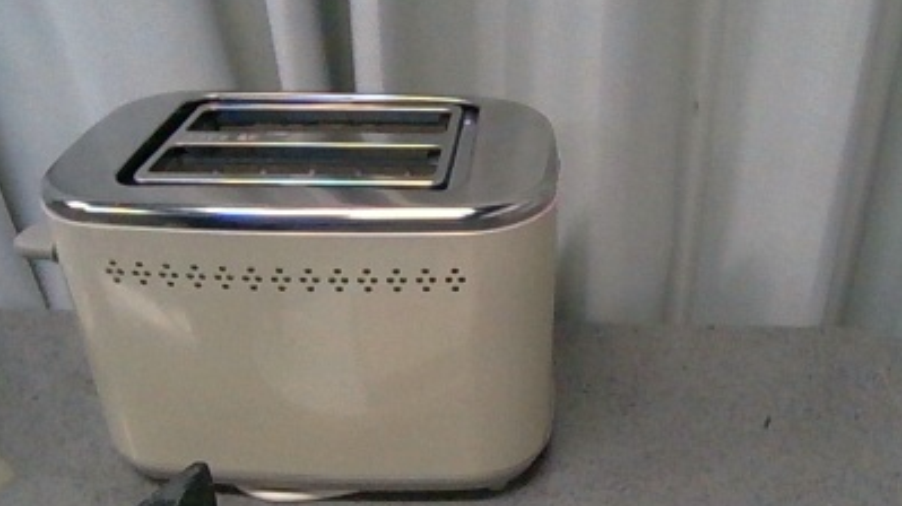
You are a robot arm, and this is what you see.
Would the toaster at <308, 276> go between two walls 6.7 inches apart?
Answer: No
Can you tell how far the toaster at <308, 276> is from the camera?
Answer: About 415 millimetres
